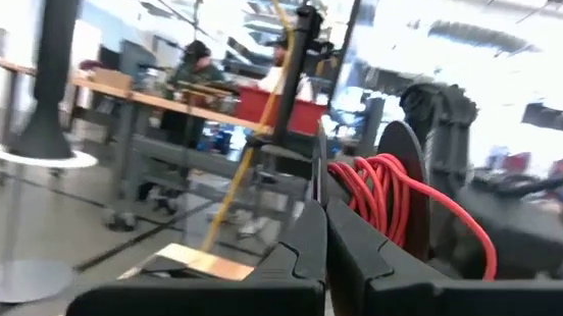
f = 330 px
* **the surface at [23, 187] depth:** 2.75 m
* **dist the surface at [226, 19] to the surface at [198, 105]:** 3.04 m
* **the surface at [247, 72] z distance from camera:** 5.04 m
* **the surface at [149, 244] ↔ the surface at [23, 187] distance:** 1.37 m
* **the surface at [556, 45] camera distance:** 3.87 m
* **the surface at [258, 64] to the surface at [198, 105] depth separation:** 2.49 m
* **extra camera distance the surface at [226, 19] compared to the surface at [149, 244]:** 2.72 m
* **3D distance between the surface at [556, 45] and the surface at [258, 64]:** 3.82 m
